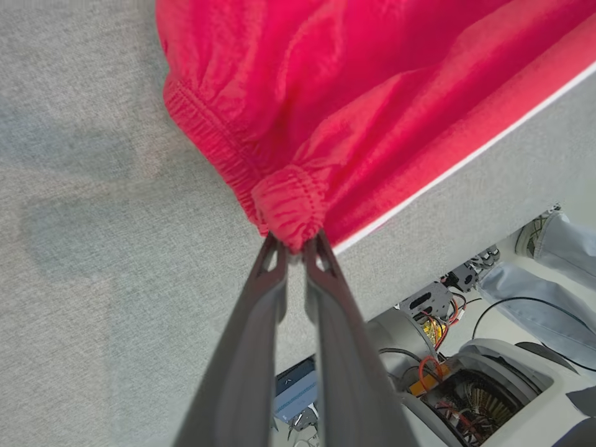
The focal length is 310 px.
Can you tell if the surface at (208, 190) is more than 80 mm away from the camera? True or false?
true
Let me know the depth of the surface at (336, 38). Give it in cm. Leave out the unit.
15.2
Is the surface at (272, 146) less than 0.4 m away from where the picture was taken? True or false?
true
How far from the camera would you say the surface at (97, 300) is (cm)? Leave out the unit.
16.9
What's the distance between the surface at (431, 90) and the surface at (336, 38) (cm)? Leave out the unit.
5.5
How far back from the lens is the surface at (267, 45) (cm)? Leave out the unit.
13.9
